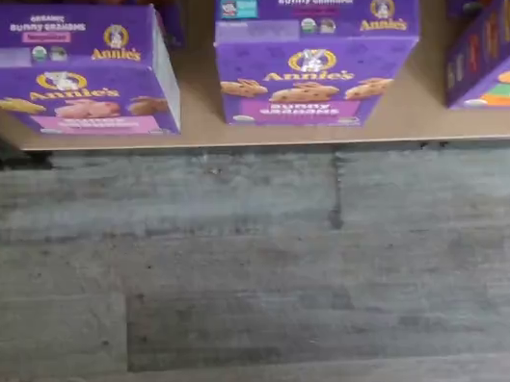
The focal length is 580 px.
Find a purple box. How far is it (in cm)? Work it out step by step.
Position in the image: (310, 54)
Edge pixels: (217, 53), (409, 53)
Apparent size = 409 - 217 = 192 px
True size: about 13.6 cm
Depth = focal length * true size / apparent size = 580 * 13.6 / 192 = 41.1 cm
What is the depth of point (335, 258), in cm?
64.1
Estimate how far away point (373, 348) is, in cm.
62.8
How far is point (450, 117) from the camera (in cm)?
58.9
